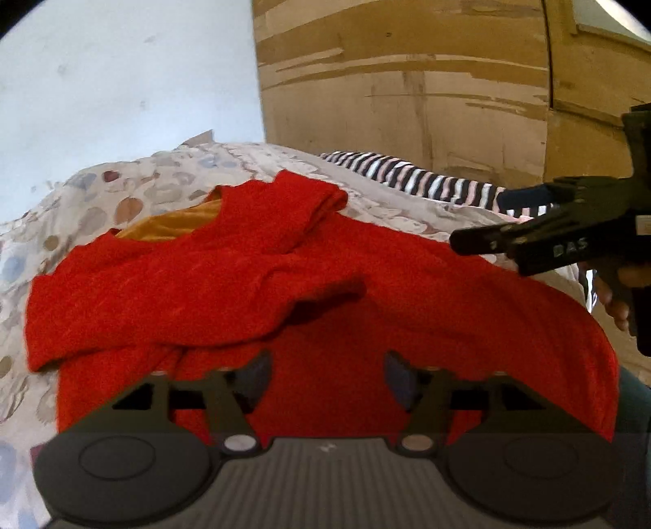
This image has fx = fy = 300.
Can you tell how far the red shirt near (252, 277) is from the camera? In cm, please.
22.1 centimeters
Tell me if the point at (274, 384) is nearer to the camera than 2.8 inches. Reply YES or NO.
NO
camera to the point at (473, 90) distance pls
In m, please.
0.627 meters
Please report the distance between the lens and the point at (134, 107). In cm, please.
96.1 centimeters
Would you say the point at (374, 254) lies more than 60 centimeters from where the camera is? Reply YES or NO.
NO
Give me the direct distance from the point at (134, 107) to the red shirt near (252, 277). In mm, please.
1335 millimeters
